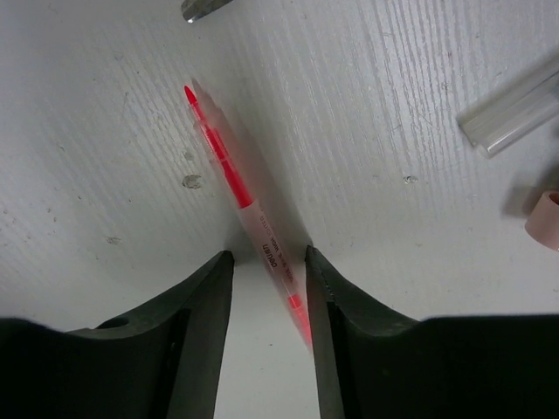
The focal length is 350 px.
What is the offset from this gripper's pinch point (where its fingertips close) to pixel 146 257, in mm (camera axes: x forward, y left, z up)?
(1, 54, -1)

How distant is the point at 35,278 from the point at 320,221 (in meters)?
0.132

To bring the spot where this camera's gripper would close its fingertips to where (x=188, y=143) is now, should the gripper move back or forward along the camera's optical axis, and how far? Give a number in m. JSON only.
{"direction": "back", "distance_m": 0.026}

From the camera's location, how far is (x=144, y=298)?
16.3 centimetres

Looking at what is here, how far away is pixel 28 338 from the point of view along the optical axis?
3.5 cm

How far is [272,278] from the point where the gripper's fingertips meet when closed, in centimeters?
1.3

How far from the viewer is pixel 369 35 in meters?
0.106

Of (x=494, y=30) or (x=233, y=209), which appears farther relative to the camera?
(x=233, y=209)

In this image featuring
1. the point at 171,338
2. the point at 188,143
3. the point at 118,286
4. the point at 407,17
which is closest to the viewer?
the point at 171,338

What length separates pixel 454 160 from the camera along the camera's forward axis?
128mm

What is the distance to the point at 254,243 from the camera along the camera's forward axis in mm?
145

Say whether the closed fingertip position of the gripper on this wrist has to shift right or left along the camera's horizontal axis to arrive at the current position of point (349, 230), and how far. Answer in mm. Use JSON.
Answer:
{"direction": "right", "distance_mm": 34}

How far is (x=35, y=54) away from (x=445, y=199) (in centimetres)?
15.2

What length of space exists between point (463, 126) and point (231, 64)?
0.083 meters

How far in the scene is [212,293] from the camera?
105mm

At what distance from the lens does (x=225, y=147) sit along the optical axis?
125 millimetres

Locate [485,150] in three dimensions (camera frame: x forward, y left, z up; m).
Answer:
(0.126, -0.075, 0.023)

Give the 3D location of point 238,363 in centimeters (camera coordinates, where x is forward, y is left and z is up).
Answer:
(18.9, 2.3, -8.3)

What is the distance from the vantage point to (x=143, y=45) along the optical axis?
10.7cm

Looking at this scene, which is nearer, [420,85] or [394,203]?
[420,85]

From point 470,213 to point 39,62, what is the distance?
0.540 feet

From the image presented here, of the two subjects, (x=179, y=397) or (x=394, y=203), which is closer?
(x=179, y=397)

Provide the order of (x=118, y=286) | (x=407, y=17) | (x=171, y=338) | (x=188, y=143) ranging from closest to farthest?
1. (x=171, y=338)
2. (x=407, y=17)
3. (x=188, y=143)
4. (x=118, y=286)

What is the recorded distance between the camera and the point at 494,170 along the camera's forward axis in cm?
13.0

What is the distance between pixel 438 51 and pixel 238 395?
20.2cm

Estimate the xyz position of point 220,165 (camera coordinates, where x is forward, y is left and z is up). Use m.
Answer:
(0.127, 0.022, 0.017)
